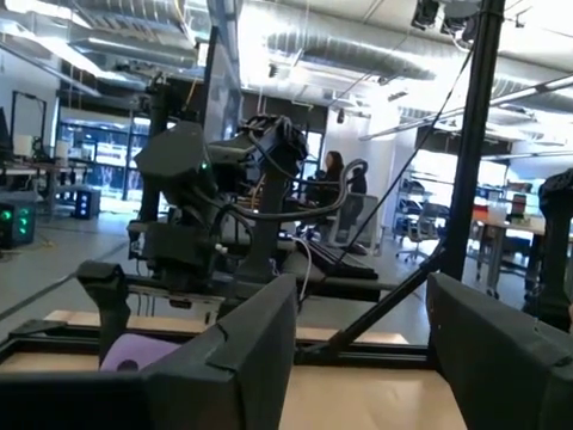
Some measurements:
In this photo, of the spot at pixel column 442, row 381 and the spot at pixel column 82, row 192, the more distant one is the spot at pixel column 82, row 192.
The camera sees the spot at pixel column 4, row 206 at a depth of 447 centimeters.
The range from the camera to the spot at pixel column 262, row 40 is 457 centimeters.
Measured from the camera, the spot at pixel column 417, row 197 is 515 centimeters away.
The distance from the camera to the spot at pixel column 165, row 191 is 38 centimeters.
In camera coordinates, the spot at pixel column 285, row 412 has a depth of 54 centimeters.
